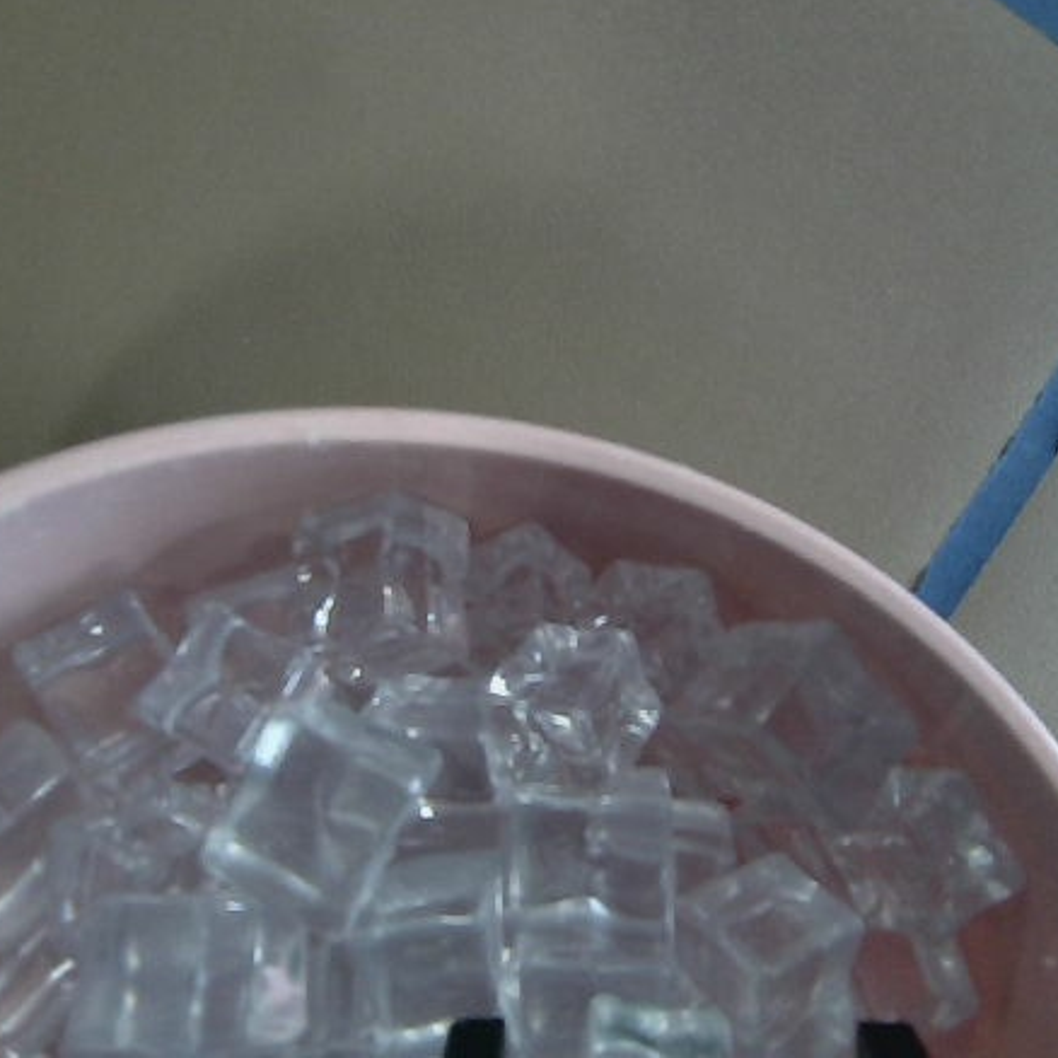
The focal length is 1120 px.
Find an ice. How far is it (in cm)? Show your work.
Pixel: (573, 708)
Edge pixels: (486, 706), (660, 706)
Size in the image = 660 − 486 = 174 px
Real size ≈ 2.5 cm
Distance from the camera = focal length × real size ÷ size in the image = 1120 × 2.5 ÷ 174 = 16.1 cm
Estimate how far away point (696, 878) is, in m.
0.168
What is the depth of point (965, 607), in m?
0.231
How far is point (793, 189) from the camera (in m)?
0.221
